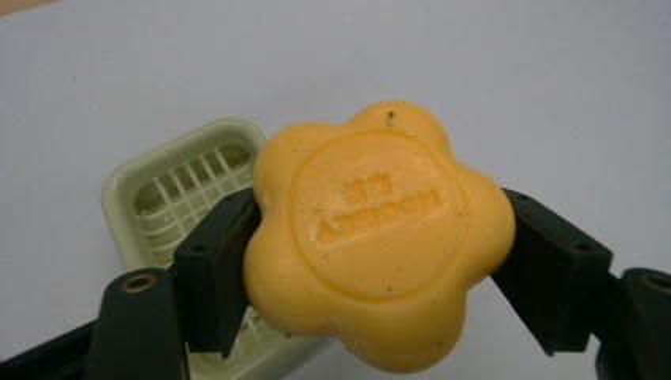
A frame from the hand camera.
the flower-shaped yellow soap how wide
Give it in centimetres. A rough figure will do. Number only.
5
